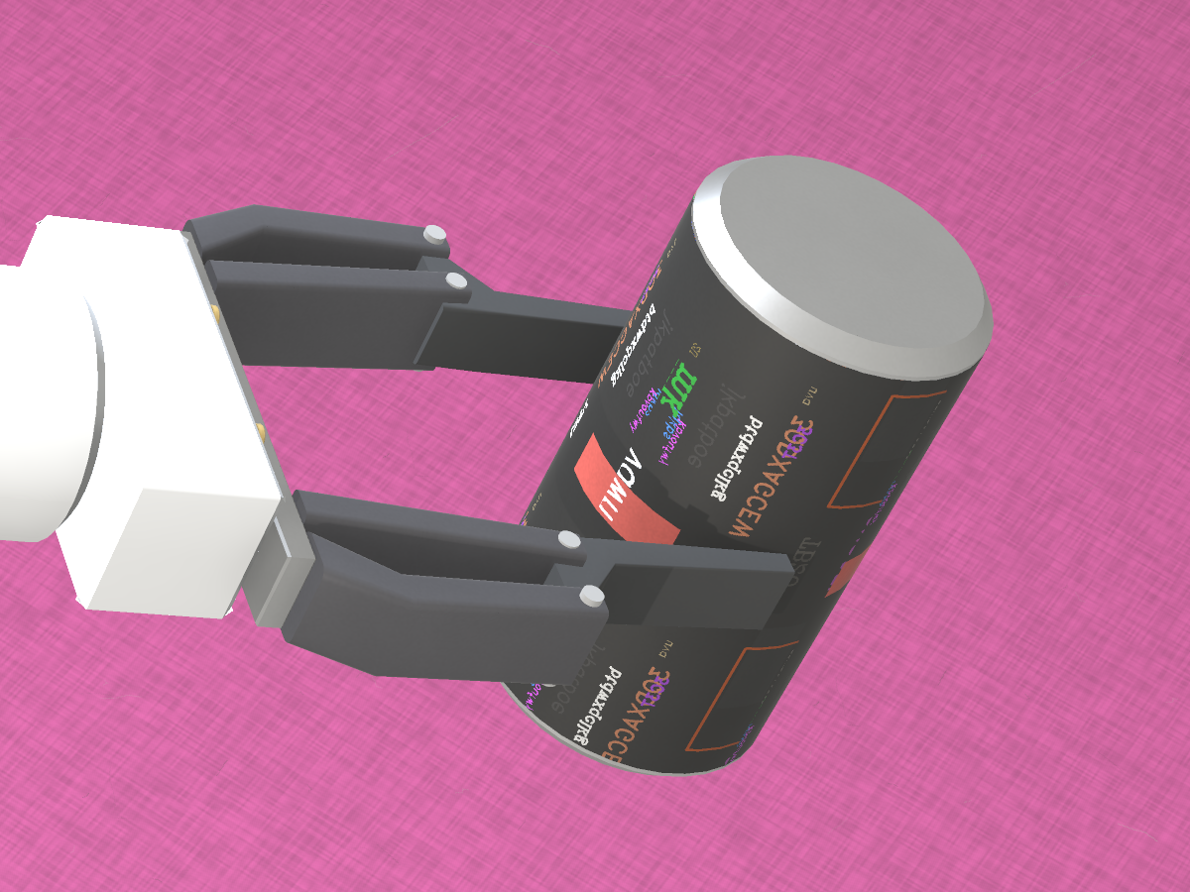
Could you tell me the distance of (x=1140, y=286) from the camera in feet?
7.94

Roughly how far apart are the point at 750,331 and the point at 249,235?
0.11 metres

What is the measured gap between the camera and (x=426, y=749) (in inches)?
86.55

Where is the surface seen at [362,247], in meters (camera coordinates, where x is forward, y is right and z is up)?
(0.960, -0.048, 0.041)

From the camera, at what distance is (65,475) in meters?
0.87

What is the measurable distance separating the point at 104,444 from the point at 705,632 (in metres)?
0.14

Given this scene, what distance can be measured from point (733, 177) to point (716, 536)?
0.235ft

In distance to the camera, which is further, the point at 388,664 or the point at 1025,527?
the point at 1025,527

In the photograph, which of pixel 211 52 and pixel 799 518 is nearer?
pixel 799 518

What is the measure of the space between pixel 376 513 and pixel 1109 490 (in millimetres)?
1476

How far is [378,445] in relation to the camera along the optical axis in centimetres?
230.6

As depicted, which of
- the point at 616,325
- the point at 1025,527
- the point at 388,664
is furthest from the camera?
the point at 1025,527

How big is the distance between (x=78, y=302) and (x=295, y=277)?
71 mm

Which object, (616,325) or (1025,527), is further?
(1025,527)

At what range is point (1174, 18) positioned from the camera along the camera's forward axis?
2.54m

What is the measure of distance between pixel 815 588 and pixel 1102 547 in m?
1.38

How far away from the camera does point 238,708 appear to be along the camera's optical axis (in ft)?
7.22

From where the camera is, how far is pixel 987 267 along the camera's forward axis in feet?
7.93

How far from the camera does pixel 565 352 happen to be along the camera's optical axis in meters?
0.98

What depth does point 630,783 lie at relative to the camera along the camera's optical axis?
86.56 inches

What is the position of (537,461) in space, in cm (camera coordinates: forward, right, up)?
(231.0, -2.8, -0.8)

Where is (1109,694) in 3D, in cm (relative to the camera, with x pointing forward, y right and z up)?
(225.9, 24.8, -12.0)

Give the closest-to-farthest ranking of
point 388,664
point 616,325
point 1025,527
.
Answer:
point 388,664 → point 616,325 → point 1025,527
